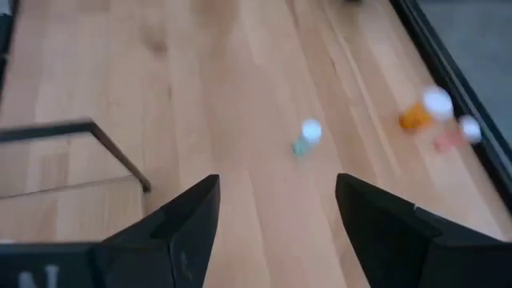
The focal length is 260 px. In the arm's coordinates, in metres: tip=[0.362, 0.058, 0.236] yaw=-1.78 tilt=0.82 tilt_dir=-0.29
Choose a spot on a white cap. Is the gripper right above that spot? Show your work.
White cap: pixel (438, 104)
Going straight down, the gripper lands at: (247, 243)
Error right in the picture ~ 0.273 m
Error up in the picture ~ 0.188 m
Picture right, in the arm's axes = (cos(yaw), sin(yaw)) = (cos(-1.78), sin(-1.78)) = (-0.208, -0.978)
Picture up, in the arm's axes = (-sin(yaw), cos(yaw)) = (0.978, -0.208)
Move = error right * picture right + error up * picture up = 0.273 * (-0.208, -0.978) + 0.188 * (0.978, -0.208) = (0.127, -0.306) m
Target = tip + move = (0.362, 0.058) + (0.127, -0.306) = (0.489, -0.248) m
Distance to move = sqrt(0.127**2 + (-0.306)**2) = 0.331 m
Lined up (within 0.02 m)? 0.331 >= 0.02, so no
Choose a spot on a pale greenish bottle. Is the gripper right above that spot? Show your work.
Pale greenish bottle: pixel (306, 142)
Going straight down, the gripper lands at: (247, 243)
Error right in the picture ~ 0.074 m
Error up in the picture ~ 0.123 m
Picture right, in the arm's axes = (cos(yaw), sin(yaw)) = (cos(-1.78), sin(-1.78)) = (-0.208, -0.978)
Picture up, in the arm's axes = (-sin(yaw), cos(yaw)) = (0.978, -0.208)
Move = error right * picture right + error up * picture up = 0.074 * (-0.208, -0.978) + 0.123 * (0.978, -0.208) = (0.105, -0.098) m
Target = tip + move = (0.362, 0.058) + (0.105, -0.098) = (0.467, -0.040) m
Distance to move = sqrt(0.105**2 + (-0.098)**2) = 0.144 m
Lined up (within 0.02 m)? 0.144 >= 0.02, so no
